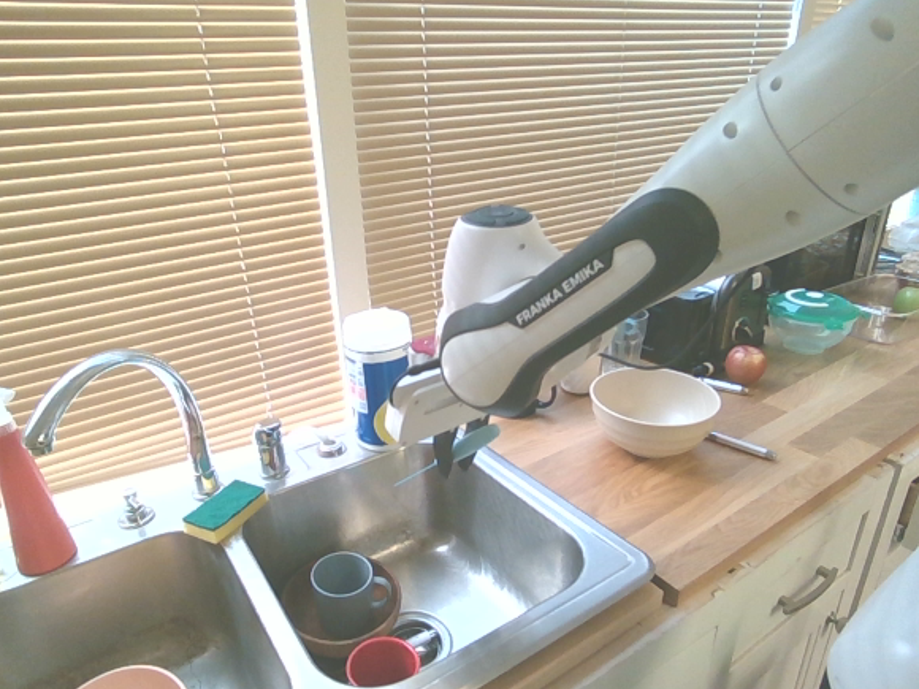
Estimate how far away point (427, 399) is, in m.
0.673
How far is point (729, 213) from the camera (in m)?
0.390
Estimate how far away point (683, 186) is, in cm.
40.0
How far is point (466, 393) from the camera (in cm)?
53.6
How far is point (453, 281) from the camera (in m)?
0.614
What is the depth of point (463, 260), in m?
0.597
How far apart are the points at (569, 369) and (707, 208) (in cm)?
19.5
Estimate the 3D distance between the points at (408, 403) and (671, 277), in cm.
32.2
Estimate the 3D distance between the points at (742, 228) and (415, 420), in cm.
38.4
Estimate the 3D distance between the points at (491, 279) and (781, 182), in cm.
26.5
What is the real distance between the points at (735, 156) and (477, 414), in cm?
41.8
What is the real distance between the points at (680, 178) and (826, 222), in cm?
9.0
